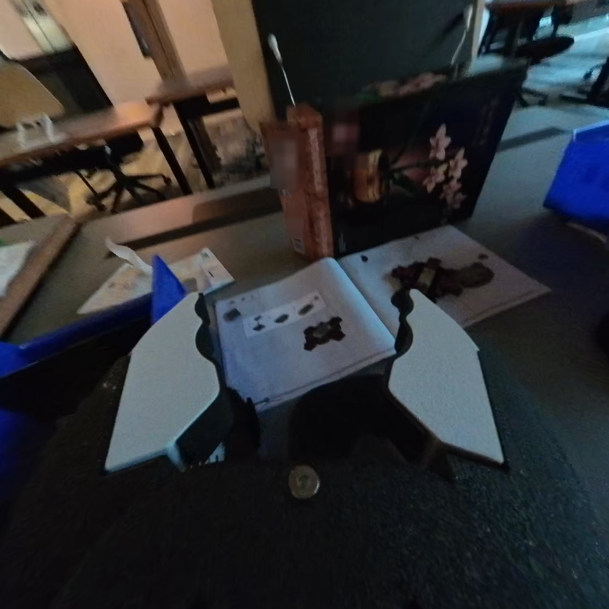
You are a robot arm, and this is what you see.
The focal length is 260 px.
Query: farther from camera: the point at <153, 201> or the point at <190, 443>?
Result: the point at <153, 201>
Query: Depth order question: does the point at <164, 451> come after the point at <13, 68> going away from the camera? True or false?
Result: false
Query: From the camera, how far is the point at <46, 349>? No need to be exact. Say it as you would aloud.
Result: thirty-one centimetres
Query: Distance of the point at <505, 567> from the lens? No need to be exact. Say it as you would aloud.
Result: four centimetres
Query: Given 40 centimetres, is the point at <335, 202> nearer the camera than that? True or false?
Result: true
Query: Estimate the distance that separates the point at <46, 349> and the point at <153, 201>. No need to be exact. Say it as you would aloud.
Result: two hundred forty-one centimetres
